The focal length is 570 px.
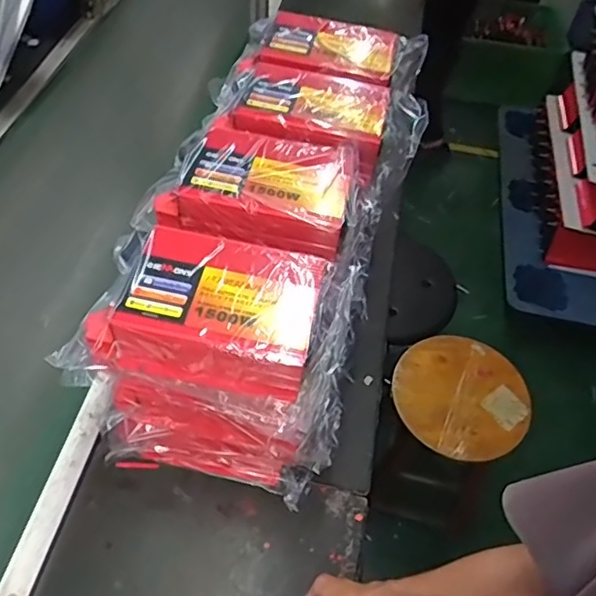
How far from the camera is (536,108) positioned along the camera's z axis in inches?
85.34

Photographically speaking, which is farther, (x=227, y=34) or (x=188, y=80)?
(x=188, y=80)

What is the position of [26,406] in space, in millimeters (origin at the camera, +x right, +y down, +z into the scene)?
(-497, 199, 1047)

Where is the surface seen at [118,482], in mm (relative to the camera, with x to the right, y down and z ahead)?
(-246, 252, 783)

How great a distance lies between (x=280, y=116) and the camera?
0.789m

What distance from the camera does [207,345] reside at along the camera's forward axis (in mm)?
586

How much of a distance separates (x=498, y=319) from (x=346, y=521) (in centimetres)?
127.3

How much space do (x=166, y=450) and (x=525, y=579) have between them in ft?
1.643

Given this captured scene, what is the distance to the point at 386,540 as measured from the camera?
155.8 centimetres

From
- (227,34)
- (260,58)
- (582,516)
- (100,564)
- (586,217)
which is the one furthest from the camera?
(586,217)

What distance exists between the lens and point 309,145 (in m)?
0.775

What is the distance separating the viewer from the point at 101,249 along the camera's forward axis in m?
1.122

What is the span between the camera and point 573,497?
0.378 m

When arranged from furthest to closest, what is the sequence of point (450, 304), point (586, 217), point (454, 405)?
1. point (586, 217)
2. point (450, 304)
3. point (454, 405)

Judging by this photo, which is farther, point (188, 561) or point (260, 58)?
point (260, 58)

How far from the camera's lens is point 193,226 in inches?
28.60

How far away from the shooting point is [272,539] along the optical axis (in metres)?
0.775

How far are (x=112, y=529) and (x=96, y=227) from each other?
59.8 cm

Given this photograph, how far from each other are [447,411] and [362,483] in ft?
1.382

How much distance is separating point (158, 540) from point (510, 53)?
2.317 meters

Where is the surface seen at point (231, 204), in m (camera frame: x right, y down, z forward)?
(-0.081, -0.114, 0.695)

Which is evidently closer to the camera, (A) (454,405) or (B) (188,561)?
(B) (188,561)

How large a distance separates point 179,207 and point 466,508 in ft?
3.666
